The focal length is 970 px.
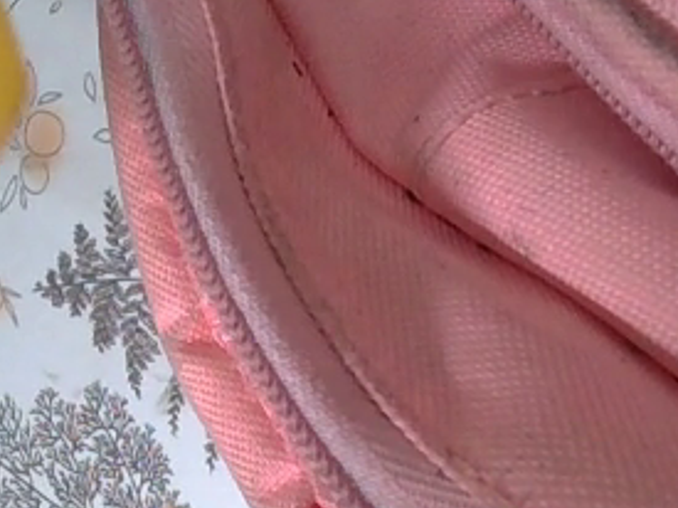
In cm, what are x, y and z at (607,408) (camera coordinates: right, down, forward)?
(2.7, 1.6, 9.4)

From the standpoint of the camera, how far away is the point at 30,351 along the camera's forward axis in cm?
24.5

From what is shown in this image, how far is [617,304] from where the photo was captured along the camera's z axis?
0.339ft

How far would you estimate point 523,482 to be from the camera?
0.288 ft

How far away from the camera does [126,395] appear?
229mm

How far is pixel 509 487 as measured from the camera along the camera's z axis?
0.289 feet

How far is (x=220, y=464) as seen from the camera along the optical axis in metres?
0.214

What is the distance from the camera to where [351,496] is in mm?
95

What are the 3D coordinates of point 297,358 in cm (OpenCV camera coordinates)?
(-0.4, 1.1, 10.0)

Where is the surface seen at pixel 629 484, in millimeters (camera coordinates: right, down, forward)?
(27, 22, 87)

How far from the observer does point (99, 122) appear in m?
0.234

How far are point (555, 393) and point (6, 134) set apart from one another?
0.062m

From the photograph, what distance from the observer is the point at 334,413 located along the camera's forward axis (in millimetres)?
96

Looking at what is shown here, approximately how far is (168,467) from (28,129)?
8.9 centimetres
